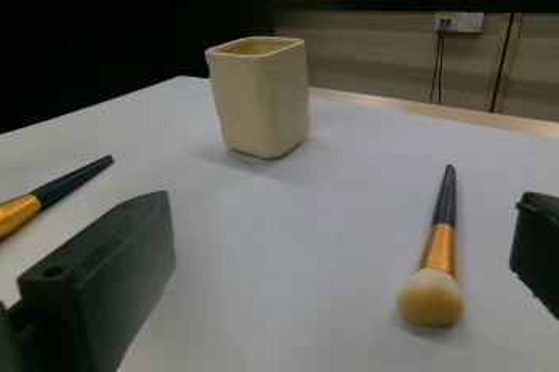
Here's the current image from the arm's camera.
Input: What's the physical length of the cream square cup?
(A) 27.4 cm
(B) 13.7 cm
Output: (B) 13.7 cm
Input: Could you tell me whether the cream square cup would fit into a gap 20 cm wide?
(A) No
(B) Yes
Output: (B) Yes
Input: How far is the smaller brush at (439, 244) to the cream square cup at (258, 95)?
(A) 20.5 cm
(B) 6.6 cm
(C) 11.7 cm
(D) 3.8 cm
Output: (A) 20.5 cm
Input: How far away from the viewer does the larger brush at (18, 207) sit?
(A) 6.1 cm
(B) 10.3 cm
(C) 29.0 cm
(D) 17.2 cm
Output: (C) 29.0 cm
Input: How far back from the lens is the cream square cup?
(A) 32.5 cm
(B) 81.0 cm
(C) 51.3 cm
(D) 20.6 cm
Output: (A) 32.5 cm
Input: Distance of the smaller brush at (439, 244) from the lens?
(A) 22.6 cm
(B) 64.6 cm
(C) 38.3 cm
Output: (A) 22.6 cm
